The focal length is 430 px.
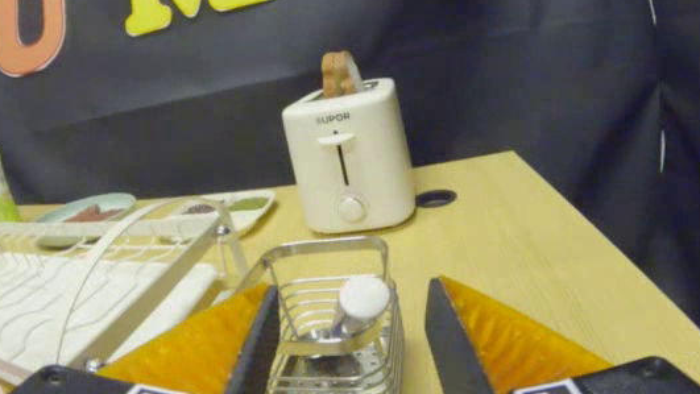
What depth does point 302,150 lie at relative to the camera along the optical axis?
1.444 ft

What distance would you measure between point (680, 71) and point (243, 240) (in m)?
0.807

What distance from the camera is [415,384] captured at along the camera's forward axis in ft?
0.727

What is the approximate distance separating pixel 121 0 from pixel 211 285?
0.711 meters

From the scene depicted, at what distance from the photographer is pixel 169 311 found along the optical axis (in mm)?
330

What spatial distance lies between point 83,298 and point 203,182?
0.487m

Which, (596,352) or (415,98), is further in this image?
(415,98)

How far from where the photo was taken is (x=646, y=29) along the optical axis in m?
0.628

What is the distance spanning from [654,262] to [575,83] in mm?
538

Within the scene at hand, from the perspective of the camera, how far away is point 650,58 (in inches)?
25.63

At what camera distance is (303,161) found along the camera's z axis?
445mm

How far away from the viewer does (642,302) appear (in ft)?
0.737

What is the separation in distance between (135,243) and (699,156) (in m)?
0.947

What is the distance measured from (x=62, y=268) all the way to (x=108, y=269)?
0.070 meters

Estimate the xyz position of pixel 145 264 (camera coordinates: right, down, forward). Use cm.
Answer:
(-22.8, 9.6, 43.7)

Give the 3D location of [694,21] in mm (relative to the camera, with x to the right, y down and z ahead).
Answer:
(599, -304, 483)

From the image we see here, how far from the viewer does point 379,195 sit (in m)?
0.442

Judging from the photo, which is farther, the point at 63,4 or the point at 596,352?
the point at 63,4

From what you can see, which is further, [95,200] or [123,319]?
[95,200]

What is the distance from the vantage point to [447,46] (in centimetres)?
68.8

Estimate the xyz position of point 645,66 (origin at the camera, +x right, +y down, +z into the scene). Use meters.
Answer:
(0.595, -0.266, 0.659)
